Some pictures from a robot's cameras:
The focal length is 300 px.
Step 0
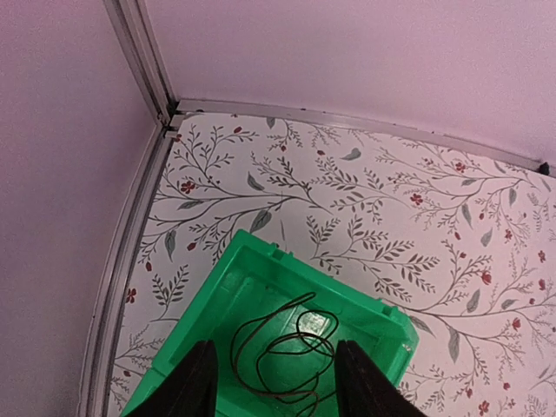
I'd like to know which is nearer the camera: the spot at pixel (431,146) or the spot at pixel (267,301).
the spot at pixel (267,301)
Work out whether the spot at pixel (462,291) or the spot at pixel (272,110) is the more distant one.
It's the spot at pixel (272,110).
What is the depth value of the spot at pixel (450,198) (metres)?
Around 0.317m.
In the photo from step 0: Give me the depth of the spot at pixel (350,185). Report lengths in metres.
The depth is 0.322m.
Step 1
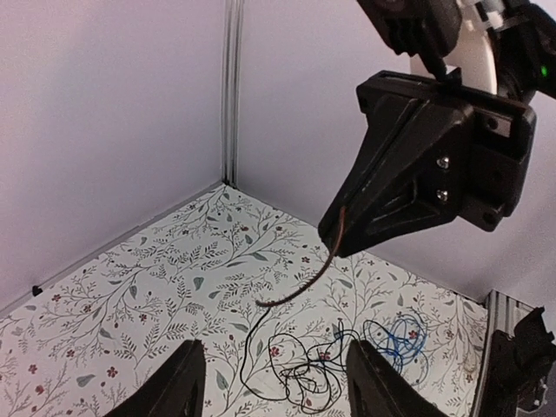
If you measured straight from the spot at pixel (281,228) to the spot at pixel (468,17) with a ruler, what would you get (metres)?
Around 0.573m, point to point.
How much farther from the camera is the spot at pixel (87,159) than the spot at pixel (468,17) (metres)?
It's 0.370m farther away.
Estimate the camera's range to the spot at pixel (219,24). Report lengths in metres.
Depth: 0.581m.
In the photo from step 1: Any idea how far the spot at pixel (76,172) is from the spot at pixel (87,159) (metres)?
Straight line: 0.031m.
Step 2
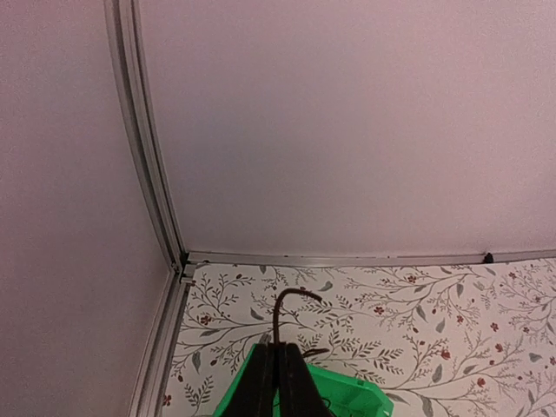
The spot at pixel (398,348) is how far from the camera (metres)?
0.363m.
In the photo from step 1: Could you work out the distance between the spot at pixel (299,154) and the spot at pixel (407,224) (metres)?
About 0.549m.
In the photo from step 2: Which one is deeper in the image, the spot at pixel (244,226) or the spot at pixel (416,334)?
I'd go with the spot at pixel (244,226).
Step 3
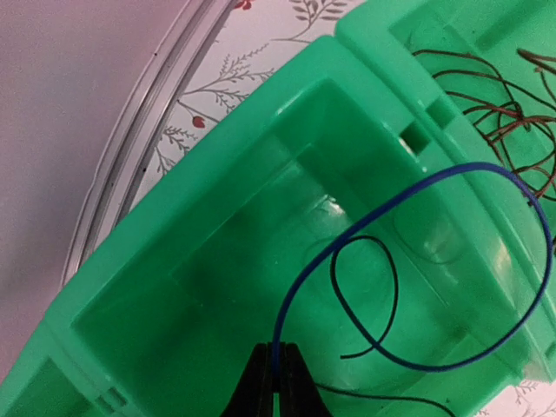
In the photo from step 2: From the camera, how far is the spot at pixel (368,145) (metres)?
Approximately 0.382m.
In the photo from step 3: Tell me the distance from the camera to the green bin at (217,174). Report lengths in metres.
0.069m or so.
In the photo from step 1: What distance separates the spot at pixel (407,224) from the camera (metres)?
I'd estimate 0.137m.
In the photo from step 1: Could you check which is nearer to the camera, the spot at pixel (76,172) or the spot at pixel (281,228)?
Looks like the spot at pixel (76,172).
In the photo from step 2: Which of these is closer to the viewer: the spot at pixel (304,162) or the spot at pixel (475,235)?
Looks like the spot at pixel (304,162).
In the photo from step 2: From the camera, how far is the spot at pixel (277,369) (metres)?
The depth is 0.082m.
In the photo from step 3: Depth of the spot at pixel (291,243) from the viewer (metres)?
It's about 0.143m away.
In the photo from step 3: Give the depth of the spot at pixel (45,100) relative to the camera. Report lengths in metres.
It's roughly 0.125m from the lens.
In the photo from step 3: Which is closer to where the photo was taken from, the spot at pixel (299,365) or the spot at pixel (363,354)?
The nearer one is the spot at pixel (299,365).
